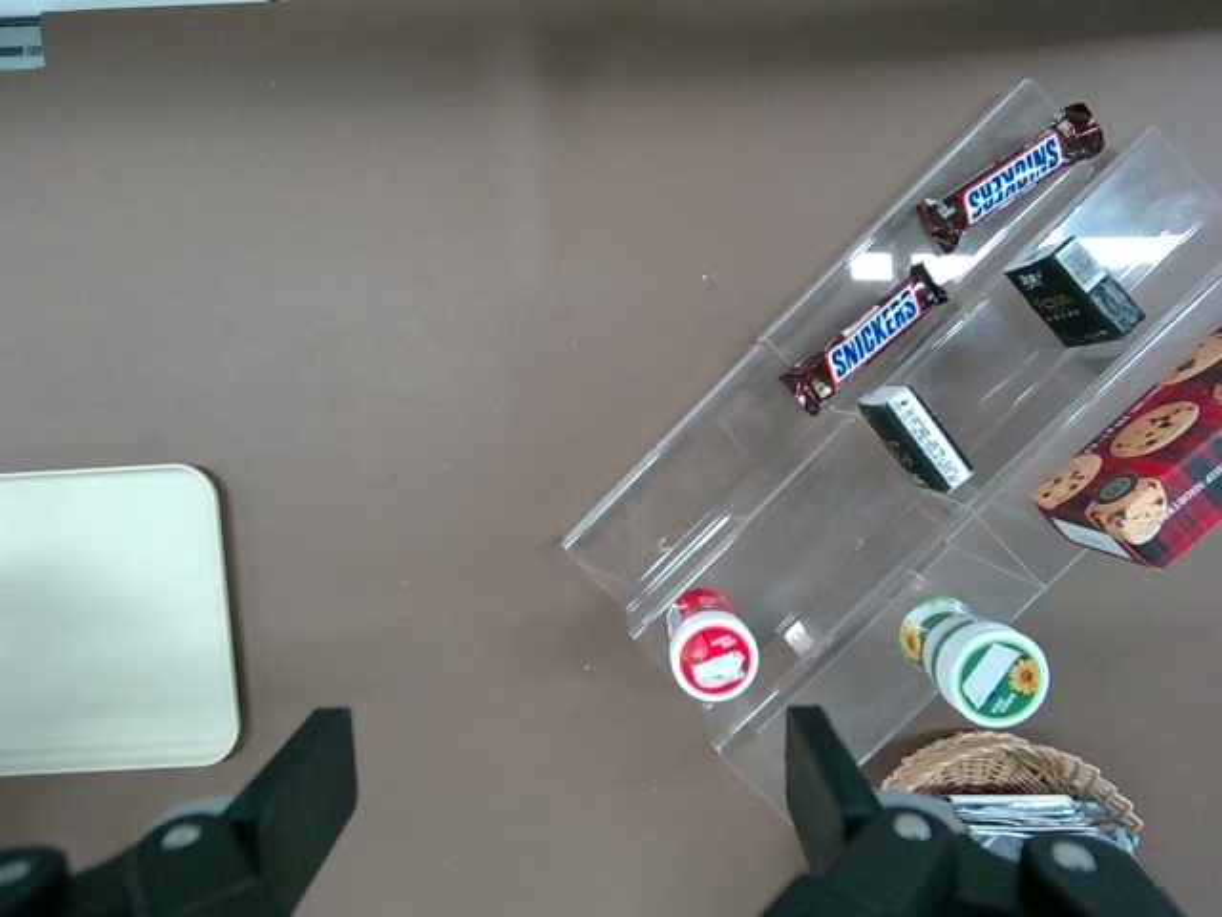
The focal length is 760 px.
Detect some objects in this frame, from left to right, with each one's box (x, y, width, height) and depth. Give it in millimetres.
- clear acrylic display stand: [563, 82, 659, 730]; 621 mm
- white red-labeled bottle: [666, 586, 92, 117]; 415 mm
- chocolate candy bar: [781, 264, 166, 152]; 537 mm
- chocolate candy bar: [859, 386, 115, 107]; 458 mm
- white green-labeled bottle: [899, 596, 151, 132]; 380 mm
- small black box: [1006, 237, 140, 111]; 476 mm

